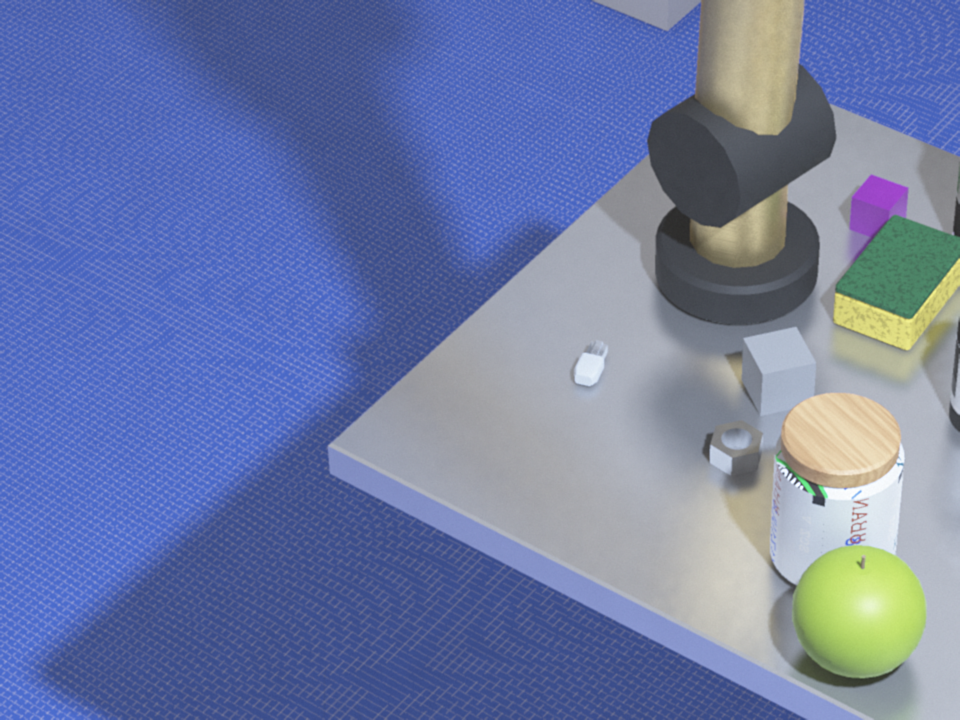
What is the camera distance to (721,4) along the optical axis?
203.2 centimetres

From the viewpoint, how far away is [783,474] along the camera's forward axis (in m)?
1.94

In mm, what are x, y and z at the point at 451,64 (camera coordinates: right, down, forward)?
(-32, -331, 3513)

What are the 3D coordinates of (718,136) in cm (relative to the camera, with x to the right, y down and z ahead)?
(15.8, -14.8, 208.4)

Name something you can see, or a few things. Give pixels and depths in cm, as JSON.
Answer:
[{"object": "plug", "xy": [591, 364], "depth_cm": 214.1}, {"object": "nut", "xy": [736, 438], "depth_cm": 208.9}]

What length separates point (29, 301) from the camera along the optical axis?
3.23 metres

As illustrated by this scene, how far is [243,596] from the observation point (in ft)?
9.56

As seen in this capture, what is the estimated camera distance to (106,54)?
3543mm

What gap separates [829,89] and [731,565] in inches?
60.18

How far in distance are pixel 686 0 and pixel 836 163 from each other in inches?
49.85

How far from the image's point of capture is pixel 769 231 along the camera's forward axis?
2.16 metres

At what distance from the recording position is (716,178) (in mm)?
2104

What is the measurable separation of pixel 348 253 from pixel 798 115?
3.982 ft

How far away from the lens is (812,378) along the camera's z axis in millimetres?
2106

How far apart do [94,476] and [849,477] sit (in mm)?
1270

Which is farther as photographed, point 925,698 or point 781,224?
point 781,224

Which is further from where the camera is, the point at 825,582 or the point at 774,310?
the point at 774,310

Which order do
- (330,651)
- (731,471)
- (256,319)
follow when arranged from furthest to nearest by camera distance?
1. (256,319)
2. (330,651)
3. (731,471)
